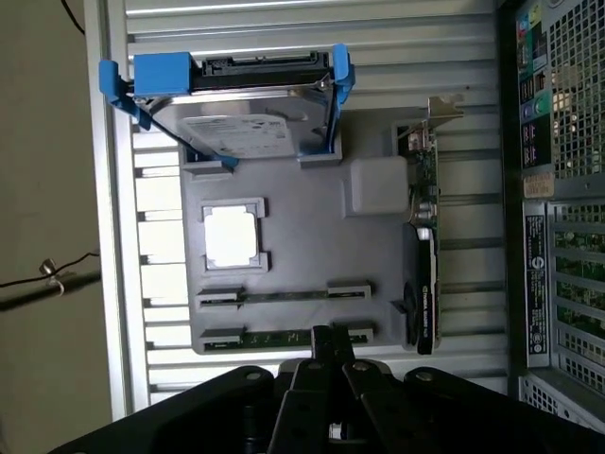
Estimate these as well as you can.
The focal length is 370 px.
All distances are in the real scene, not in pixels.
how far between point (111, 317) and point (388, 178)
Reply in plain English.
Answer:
Point (111, 317) and point (388, 178) are 28.7 cm apart.
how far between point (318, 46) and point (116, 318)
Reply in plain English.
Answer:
Point (318, 46) and point (116, 318) are 30.5 cm apart.
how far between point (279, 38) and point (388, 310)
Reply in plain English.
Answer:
Point (279, 38) and point (388, 310) are 26.0 cm apart.
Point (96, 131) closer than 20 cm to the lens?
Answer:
No.
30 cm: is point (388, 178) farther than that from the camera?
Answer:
No.
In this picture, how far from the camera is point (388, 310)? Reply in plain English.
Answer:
Looking through the camera, point (388, 310) is about 32.5 cm away.
